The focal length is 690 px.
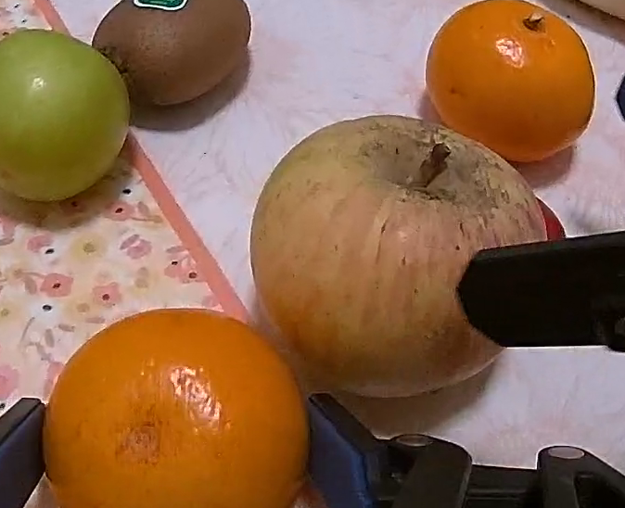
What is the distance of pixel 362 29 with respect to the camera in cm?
28.1

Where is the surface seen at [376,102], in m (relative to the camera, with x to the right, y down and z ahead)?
(0.025, -0.056, 0.254)

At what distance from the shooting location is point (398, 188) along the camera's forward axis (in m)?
0.15

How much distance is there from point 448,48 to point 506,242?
10.2cm

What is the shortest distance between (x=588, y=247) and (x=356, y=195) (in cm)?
5.5

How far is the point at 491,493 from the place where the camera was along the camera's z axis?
9.8cm

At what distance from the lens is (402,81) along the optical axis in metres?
0.26

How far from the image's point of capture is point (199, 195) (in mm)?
219

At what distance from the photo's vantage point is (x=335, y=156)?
15.6cm

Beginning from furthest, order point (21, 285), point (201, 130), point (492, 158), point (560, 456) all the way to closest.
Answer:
point (201, 130) → point (21, 285) → point (492, 158) → point (560, 456)

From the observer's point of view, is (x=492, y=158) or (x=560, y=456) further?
(x=492, y=158)

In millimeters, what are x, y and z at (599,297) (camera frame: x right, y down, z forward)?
(46, 7, 104)

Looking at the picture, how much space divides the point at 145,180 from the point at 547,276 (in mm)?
145

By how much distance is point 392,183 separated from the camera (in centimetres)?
15.1

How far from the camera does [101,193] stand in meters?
0.21

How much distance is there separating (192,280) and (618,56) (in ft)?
0.76

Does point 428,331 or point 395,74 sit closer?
point 428,331

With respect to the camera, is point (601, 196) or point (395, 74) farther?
point (395, 74)

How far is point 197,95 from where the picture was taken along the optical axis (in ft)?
0.76

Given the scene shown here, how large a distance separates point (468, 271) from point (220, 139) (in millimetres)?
133

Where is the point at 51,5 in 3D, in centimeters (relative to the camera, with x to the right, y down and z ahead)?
(-10.8, -10.8, 26.8)

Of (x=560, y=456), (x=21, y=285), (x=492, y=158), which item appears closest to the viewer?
(x=560, y=456)

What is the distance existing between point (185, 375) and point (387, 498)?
4.7 centimetres
